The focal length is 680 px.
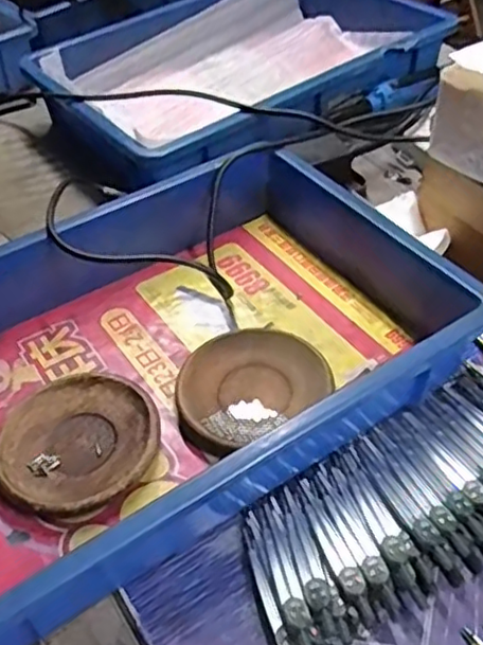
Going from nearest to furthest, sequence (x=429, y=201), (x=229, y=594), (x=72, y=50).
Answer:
(x=229, y=594), (x=429, y=201), (x=72, y=50)

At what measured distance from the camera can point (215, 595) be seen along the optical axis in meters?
0.416

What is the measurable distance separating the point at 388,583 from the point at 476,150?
1.062 ft

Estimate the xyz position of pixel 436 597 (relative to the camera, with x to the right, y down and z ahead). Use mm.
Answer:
(119, 168, 406)

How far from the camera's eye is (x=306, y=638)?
37.0 centimetres

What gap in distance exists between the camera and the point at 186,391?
0.506 m

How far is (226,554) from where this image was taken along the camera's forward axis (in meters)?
0.433

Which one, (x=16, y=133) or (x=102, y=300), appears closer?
(x=102, y=300)

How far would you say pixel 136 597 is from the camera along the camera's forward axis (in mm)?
413

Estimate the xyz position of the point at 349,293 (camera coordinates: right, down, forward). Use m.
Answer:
(0.094, -0.025, 0.592)

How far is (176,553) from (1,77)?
0.642 m

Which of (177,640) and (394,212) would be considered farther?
(394,212)

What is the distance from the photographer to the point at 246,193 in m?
0.641

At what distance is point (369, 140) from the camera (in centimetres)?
69.5

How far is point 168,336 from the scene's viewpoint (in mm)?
562

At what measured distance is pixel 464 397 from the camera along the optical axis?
0.499 meters

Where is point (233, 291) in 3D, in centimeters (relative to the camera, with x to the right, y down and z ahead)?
(-0.7, -2.6, 58.1)

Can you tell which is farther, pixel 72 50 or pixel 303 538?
pixel 72 50

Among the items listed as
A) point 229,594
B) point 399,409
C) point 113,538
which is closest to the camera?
point 113,538

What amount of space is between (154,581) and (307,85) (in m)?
0.503

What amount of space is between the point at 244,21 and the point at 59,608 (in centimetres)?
78.5

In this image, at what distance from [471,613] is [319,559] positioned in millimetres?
97

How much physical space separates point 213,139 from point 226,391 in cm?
27.0
